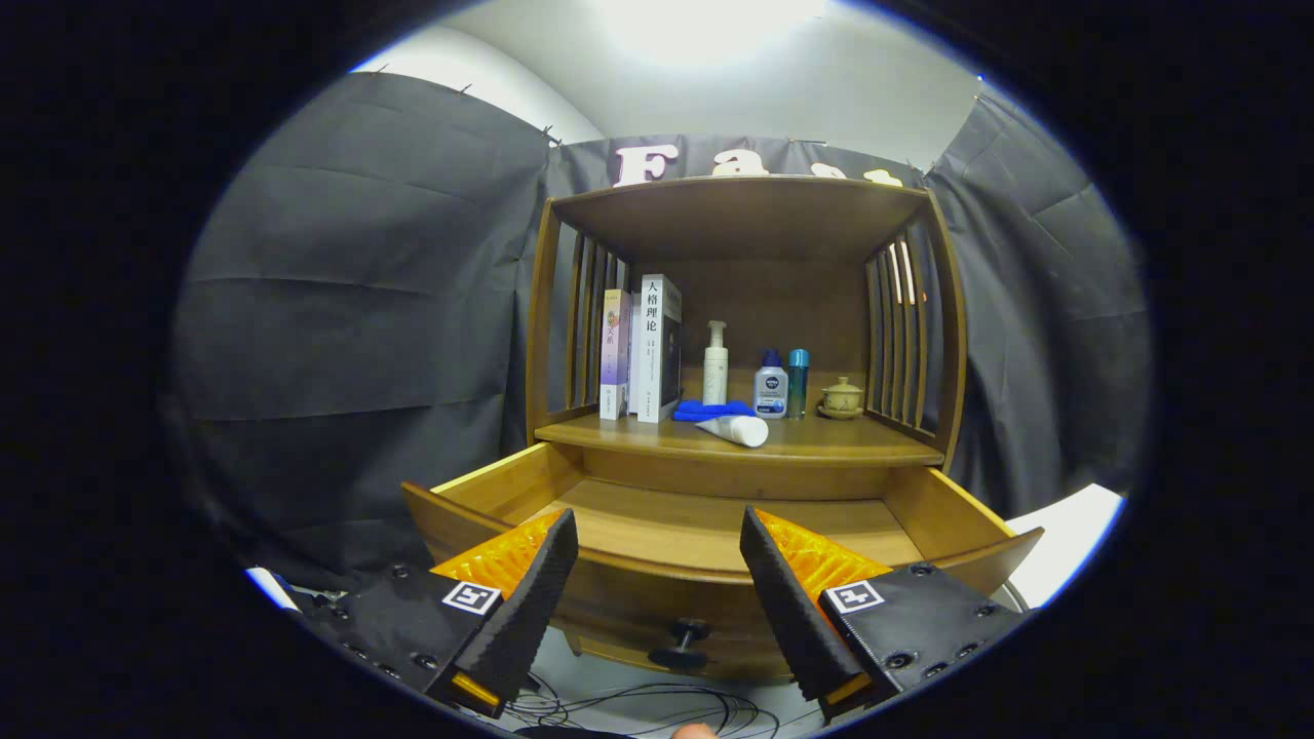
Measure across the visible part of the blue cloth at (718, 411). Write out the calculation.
True size ≈ 12.9 cm
Edges: (674, 411), (752, 411)
Apparent size = 752 - 674 = 78 px
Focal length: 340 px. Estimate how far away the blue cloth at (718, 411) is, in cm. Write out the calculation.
Distance from the camera = focal length × true size / apparent size = 340 × 12.9 / 78 = 56.2 cm
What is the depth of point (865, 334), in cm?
61.7
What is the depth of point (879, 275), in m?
0.534
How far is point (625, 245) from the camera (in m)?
0.617
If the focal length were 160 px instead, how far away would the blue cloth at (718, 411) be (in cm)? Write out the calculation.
Distance from the camera = focal length × true size / apparent size = 160 × 12.9 / 78 = 26.5 cm
